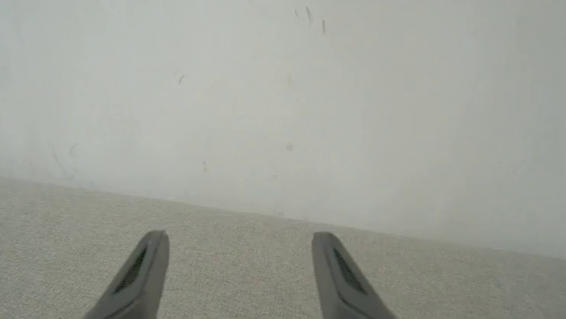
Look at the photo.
Give the range difference of the surface at 32,224 relative to the surface at 223,290.
6.0 centimetres
Camera distance of the surface at 223,110?
50.5 centimetres
What's the camera's distance to the surface at 227,144?
52.6 centimetres
depth of the surface at 503,222
50.8 centimetres
Using depth, how far is the surface at 223,110 from the surface at 223,290?
27.2 centimetres
distance camera the surface at 408,154
49.1 centimetres
Looking at this photo, what's the depth of the surface at 347,33?
44.1 centimetres
